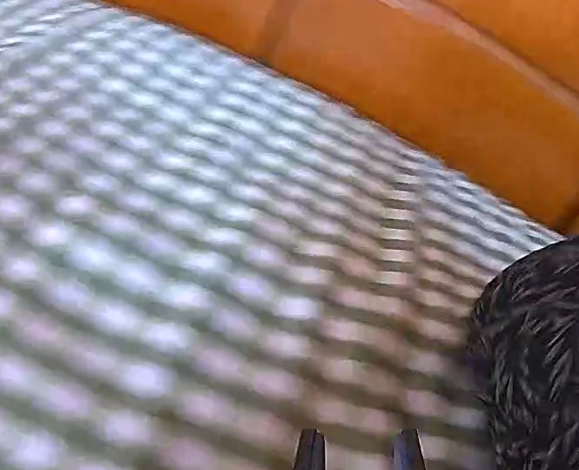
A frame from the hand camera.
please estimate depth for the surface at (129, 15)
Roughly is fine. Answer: 51 centimeters.
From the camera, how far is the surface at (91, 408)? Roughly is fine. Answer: 21 centimeters.
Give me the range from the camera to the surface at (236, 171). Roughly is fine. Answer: 38 centimeters.
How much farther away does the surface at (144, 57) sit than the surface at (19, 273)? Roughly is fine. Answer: 20 centimeters.
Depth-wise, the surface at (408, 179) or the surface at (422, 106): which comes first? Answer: The surface at (408, 179).
